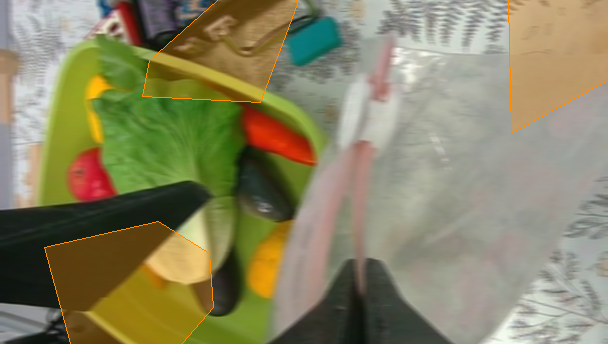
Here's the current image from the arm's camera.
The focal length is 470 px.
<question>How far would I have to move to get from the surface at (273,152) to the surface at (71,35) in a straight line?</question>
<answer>about 37.9 cm</answer>
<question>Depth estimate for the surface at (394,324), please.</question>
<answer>about 8.8 cm</answer>
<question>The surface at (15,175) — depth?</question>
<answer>about 74.8 cm</answer>
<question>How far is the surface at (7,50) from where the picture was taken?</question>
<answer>about 72.8 cm</answer>
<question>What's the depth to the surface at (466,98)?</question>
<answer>about 24.8 cm</answer>
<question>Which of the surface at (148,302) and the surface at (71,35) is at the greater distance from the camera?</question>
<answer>the surface at (71,35)</answer>
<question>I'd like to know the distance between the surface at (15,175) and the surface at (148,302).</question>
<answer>about 35.3 cm</answer>
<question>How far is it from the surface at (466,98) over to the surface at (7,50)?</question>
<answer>about 70.3 cm</answer>
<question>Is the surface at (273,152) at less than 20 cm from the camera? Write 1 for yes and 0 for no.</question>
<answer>0</answer>
